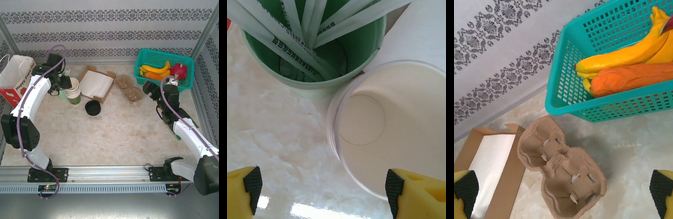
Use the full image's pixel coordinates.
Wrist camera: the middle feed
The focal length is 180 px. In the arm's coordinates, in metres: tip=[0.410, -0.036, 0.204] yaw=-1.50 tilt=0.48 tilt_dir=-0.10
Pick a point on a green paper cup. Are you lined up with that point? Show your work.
Green paper cup: pixel (315, 86)
Spot straight below the gripper: (313, 134)
Error right in the picture ≈ -0.003 m
Error up in the picture ≈ 0.052 m
Picture right, in the arm's axes = (cos(yaw), sin(yaw)) = (cos(-1.50), sin(-1.50)) = (0.071, -0.997)
Picture up, in the arm's axes = (-sin(yaw), cos(yaw)) = (0.997, 0.071)
Move = error right · picture right + error up · picture up = -0.003 · (0.071, -0.997) + 0.052 · (0.997, 0.071) = (0.052, 0.007) m
New position = tip + move = (0.410, -0.036) + (0.052, 0.007) = (0.462, -0.029) m
Length of the move = √(0.052² + 0.007²) = 0.052 m
Lined up (within 0.02 m)? 0.052 ≥ 0.02, so no
